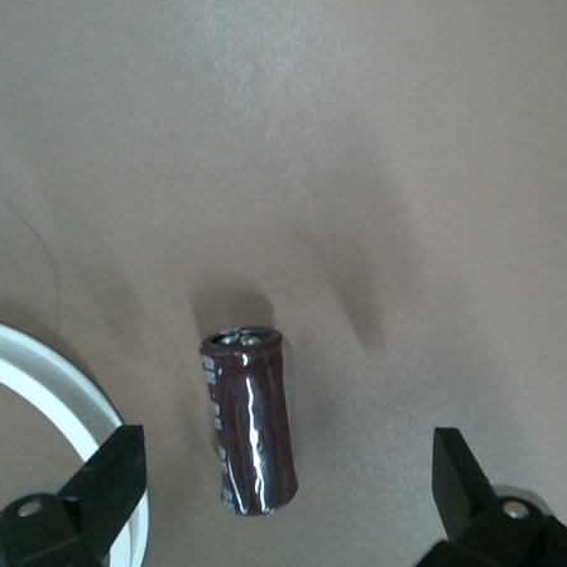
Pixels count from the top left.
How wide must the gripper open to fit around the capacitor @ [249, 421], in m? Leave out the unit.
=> 0.025
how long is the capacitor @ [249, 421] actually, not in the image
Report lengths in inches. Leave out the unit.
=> 2.6
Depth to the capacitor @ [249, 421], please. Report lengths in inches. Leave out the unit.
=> 6.7
